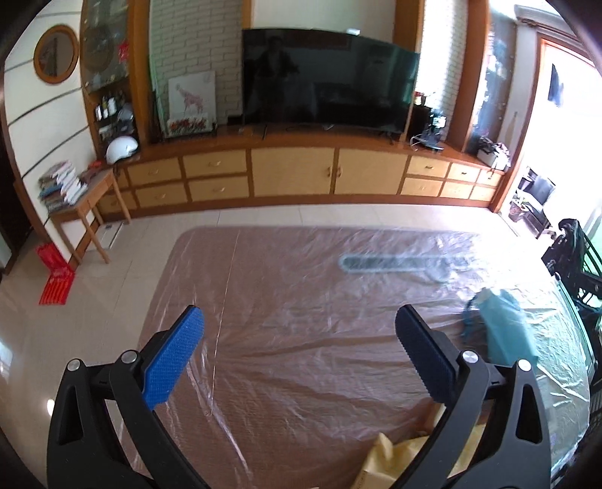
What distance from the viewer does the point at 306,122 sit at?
1458 mm

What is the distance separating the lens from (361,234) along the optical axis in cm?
30.1

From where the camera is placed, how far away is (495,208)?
1874mm

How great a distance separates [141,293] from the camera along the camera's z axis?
1.044 m

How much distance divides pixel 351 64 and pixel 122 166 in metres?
1.720

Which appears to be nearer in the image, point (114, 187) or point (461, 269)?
point (461, 269)

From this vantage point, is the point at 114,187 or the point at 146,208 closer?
the point at 114,187

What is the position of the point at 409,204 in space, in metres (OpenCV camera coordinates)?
(0.956, -0.362, 1.810)

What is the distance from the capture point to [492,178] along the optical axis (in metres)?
1.688

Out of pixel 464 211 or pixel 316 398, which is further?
pixel 464 211

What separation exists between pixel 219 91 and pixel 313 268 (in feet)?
5.969

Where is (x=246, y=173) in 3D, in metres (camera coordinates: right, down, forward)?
(-0.343, -0.487, 1.455)

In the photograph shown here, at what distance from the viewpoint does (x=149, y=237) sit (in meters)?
1.356

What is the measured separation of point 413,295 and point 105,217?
216.2cm

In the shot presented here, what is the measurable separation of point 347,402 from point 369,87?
172.1 cm

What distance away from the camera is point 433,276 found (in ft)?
0.831

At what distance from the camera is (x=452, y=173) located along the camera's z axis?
1626 mm

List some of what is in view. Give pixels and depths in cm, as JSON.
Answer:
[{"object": "plastic-covered table", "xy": [301, 376], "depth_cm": 17.0}]
